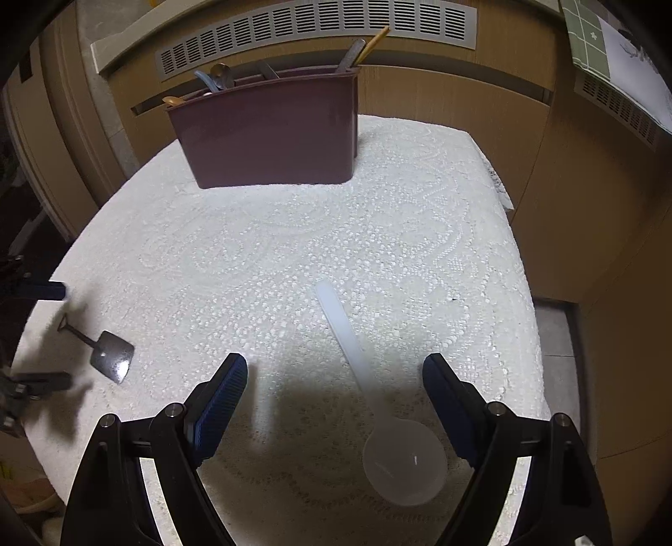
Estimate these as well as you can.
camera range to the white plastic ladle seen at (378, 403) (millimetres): 116
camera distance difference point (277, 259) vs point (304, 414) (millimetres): 62
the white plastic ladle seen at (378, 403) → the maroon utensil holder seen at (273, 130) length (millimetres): 218
